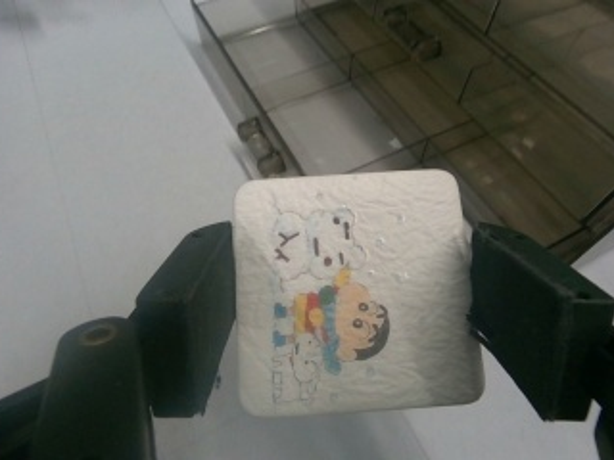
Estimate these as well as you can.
Q1. Could you estimate how far the surface at (309, 98) is from the camera? Report lengths in millimeters.
A1. 240 mm

Q2. Is the white square tissue packet at (355, 292) in excess of 40 mm from the lens? (yes/no)
A2. Yes

Q3. Could you check which is nearer to the camera, the surface at (52, 43) or the surface at (423, 349)?
A3. The surface at (423, 349)

Q4. From the camera, how far is the surface at (411, 271)? Report lengths in millimeters.
A4. 87 mm

Q5. how far away is the surface at (442, 311) from the white square tissue packet at (355, 292)
Report lengths in millimeters.
A5. 19 mm

Q6. How far back from the lens is the surface at (442, 311)? Report lengths in millimeters.
A6. 87 mm

